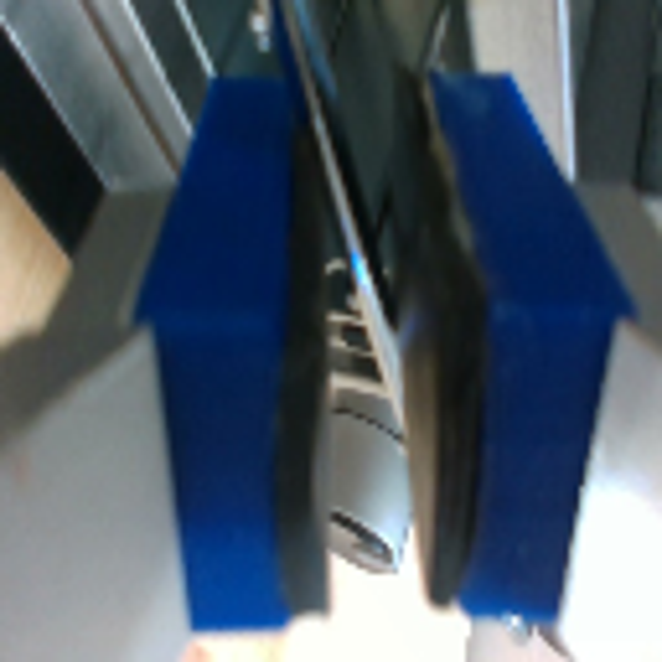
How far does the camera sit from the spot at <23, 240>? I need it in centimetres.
13.8 centimetres.
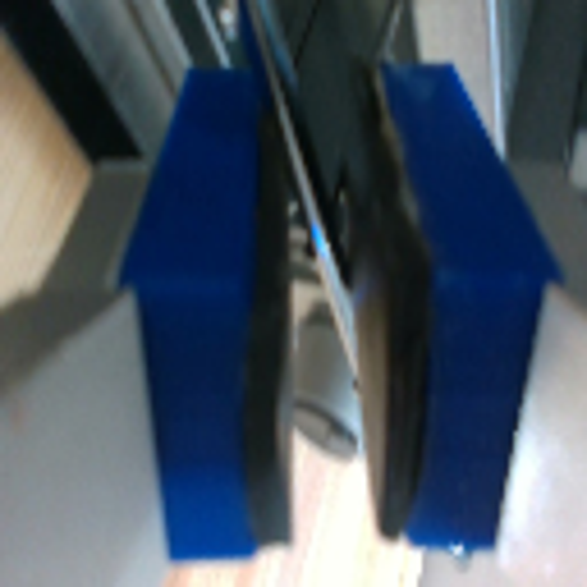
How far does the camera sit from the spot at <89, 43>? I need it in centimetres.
13.6 centimetres.
